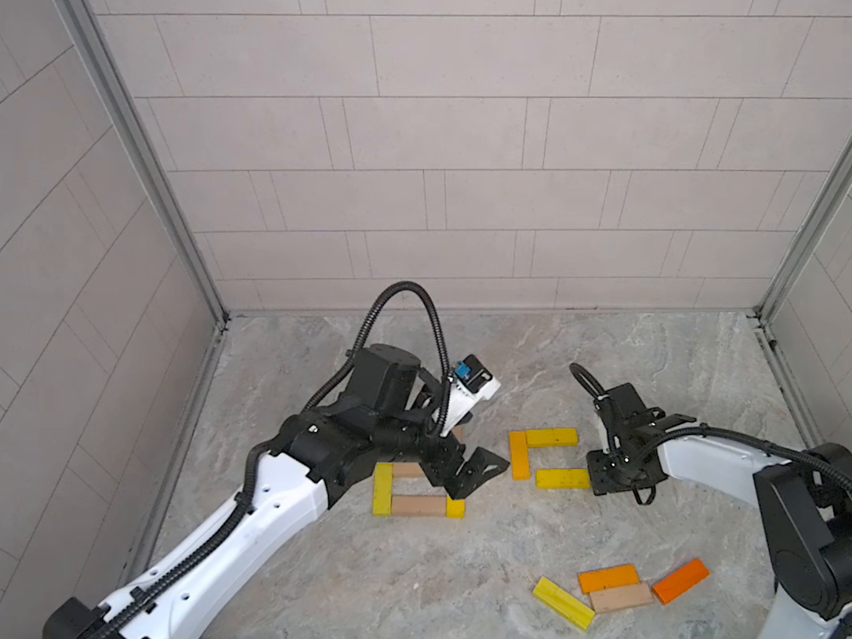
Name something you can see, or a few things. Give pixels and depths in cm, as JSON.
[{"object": "natural wood block", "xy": [404, 505], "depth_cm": 94.3}]
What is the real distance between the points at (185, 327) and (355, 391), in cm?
73.9
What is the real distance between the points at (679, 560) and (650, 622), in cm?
11.1
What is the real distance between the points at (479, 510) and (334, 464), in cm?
47.6
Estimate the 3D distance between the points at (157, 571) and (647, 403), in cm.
85.9
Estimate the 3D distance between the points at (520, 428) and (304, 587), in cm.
44.1
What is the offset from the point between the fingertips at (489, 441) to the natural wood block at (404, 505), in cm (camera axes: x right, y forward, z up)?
-13.2, 20.4, -13.3
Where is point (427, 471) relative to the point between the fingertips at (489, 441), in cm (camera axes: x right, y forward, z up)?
-7.4, -7.0, -2.5
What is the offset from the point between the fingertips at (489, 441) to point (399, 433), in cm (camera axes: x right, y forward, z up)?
-10.1, -11.6, 2.6
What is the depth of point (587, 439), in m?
1.034
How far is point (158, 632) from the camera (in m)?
0.402
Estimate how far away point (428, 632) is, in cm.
82.5
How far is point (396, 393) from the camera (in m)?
0.588
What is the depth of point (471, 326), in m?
1.207
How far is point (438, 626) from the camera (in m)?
0.830
